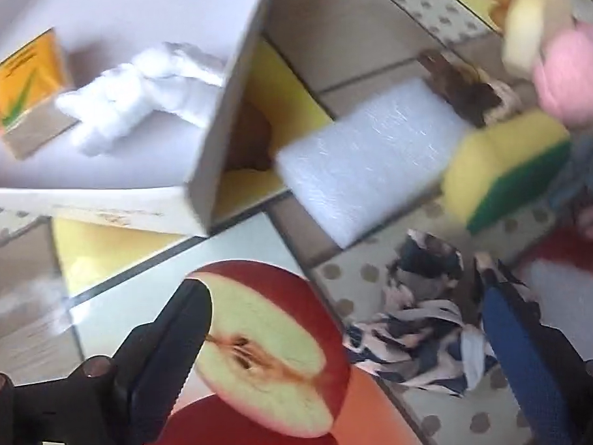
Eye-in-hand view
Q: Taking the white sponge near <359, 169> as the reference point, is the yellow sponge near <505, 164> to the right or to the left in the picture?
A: right
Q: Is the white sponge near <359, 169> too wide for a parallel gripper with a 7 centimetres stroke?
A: nope
